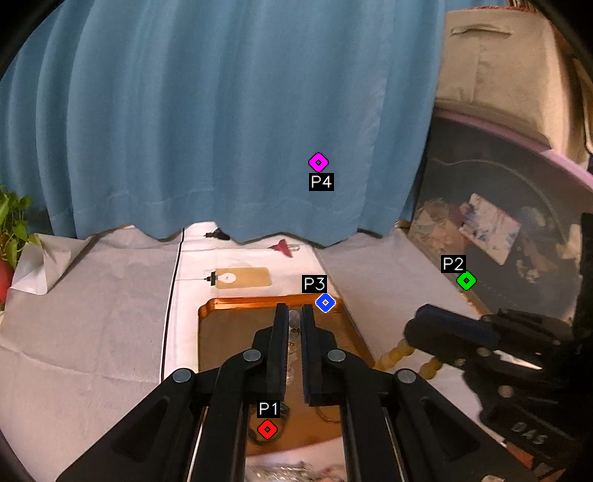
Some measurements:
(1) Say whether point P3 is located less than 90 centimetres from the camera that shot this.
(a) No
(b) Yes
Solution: (b) Yes
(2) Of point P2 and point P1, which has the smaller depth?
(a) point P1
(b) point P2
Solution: (a) point P1
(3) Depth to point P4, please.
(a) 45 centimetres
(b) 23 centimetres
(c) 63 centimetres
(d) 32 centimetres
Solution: (a) 45 centimetres
